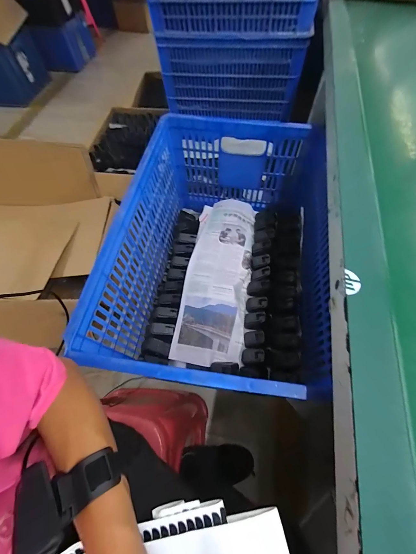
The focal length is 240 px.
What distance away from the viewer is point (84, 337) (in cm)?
41.9

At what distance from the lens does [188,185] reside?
0.86 metres

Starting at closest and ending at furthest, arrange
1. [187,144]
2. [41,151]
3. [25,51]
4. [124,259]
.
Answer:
[124,259], [187,144], [41,151], [25,51]

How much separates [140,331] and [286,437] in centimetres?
65.6

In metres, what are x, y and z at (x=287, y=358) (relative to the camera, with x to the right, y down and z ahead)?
(0.195, 0.199, 0.574)

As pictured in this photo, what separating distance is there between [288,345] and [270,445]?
0.50 meters

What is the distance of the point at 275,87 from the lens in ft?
3.02

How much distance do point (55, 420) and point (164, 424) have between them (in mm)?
313

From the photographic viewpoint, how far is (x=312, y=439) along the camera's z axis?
2.653 feet

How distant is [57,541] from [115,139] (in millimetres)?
1497

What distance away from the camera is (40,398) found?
248mm

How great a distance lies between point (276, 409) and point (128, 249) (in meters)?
0.80

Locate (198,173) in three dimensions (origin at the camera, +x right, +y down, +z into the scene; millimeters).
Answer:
(-31, -346, 795)

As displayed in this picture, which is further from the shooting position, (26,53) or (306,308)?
(26,53)

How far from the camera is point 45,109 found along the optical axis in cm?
182.9

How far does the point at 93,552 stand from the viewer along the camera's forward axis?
201 millimetres

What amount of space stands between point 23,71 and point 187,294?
2389mm

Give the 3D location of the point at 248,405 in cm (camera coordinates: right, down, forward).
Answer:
(16.0, 50.5, 92.5)

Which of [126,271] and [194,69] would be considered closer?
[126,271]

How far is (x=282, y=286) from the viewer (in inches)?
25.52

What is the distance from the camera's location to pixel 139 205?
0.56 meters

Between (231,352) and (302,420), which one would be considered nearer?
(231,352)

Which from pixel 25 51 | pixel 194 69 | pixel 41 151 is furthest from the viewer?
pixel 25 51
